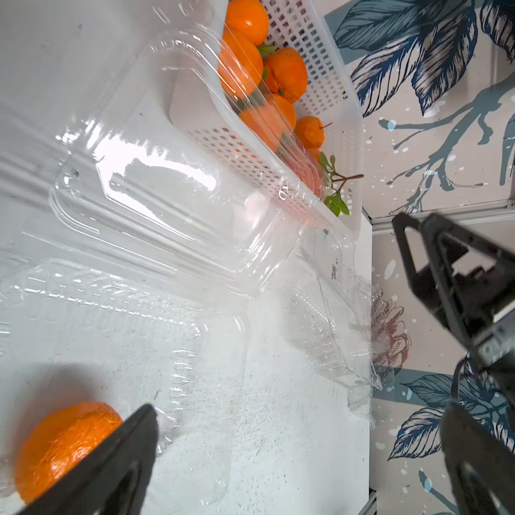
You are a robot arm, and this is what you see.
What is the Euclidean distance from the gripper fingertips to the tray at (x=88, y=329)?
21.0 centimeters
